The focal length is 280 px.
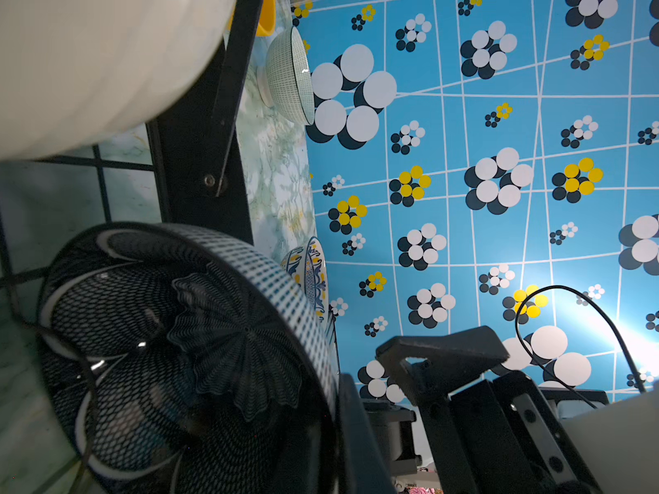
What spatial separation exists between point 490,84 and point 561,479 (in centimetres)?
67.1

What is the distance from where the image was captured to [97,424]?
0.11m

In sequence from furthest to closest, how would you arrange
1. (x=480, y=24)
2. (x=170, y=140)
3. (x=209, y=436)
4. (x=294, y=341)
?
(x=480, y=24) → (x=170, y=140) → (x=209, y=436) → (x=294, y=341)

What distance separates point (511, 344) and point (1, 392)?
0.80 metres

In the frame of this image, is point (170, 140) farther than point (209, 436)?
Yes

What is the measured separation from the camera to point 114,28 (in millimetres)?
39

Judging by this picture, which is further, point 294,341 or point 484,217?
point 484,217

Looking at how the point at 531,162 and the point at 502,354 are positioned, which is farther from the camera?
the point at 531,162

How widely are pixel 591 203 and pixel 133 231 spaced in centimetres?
80.8

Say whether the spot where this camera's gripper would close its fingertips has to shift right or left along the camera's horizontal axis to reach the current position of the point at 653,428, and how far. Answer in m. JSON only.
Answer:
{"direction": "right", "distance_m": 0.134}

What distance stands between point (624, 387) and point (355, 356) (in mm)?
595

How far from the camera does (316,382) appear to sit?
0.07m

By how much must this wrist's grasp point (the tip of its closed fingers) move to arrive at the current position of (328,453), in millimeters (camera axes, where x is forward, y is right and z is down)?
(-29, 1, 1)

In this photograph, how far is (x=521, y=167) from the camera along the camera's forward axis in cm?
60.8

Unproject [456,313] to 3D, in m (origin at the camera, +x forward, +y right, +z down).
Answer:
(0.675, 0.303, 0.147)

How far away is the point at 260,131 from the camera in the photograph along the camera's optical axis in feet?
1.19

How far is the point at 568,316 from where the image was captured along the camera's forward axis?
0.64m

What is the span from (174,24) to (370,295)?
68.4cm

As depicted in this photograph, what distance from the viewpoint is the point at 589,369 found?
2.120 feet

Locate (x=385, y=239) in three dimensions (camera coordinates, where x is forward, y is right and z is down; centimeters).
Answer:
(67.5, 13.6, -1.9)

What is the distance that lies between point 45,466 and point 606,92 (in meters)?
0.90

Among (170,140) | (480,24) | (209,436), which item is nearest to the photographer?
(209,436)

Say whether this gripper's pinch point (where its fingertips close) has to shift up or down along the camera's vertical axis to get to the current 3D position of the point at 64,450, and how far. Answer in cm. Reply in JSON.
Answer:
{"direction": "down", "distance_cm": 3.1}

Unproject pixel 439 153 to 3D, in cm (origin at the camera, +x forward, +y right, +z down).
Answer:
(62.8, 25.0, -20.1)

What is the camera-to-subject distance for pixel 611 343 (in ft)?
2.07

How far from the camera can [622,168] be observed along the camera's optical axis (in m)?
0.58

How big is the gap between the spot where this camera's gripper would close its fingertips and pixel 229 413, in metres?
0.06
